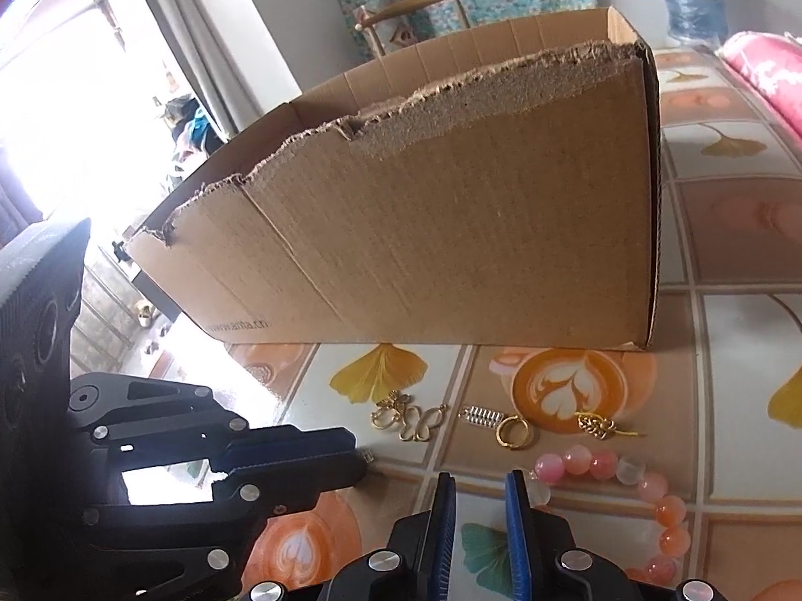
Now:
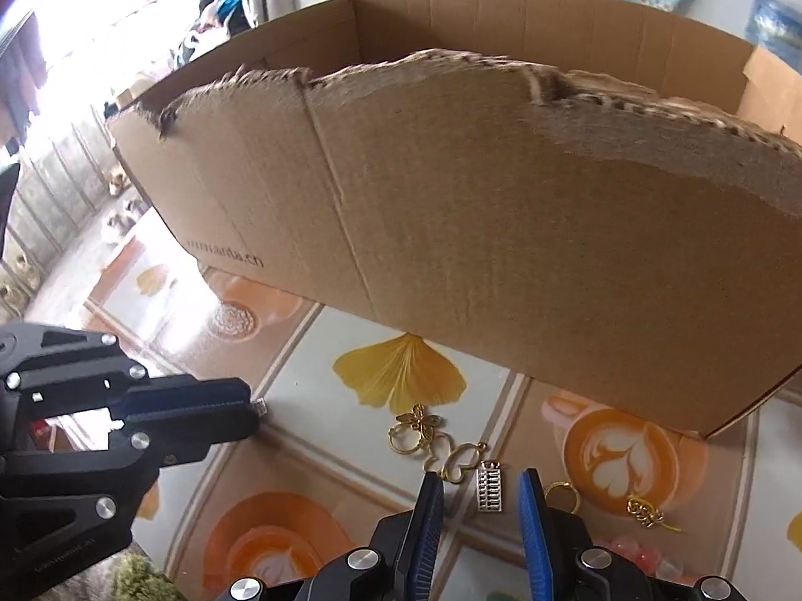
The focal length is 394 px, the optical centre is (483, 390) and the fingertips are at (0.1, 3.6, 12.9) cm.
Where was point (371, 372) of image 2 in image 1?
[357, 379]
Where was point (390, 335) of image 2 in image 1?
[368, 349]
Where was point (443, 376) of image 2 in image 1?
[409, 365]
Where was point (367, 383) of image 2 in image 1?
[355, 387]
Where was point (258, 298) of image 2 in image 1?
[271, 354]
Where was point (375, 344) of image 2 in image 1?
[358, 359]
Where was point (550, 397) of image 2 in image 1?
[496, 355]
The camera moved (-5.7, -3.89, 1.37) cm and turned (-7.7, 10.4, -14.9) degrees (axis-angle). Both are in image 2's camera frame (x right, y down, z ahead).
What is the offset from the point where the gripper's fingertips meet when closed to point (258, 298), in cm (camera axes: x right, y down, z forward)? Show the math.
In image 1: (271, 354)
Lens distortion: too large to triangulate
Depth ≈ 18.3 cm
Right of the camera ≈ -12.2 cm
Down from the camera ≈ -5.0 cm
Offset = (right, down, depth) - fingertips = (-12.2, -5.0, 18.3) - (0.1, 3.6, 12.9) = (-12.3, -8.6, 5.4) cm
Between the fingers? no
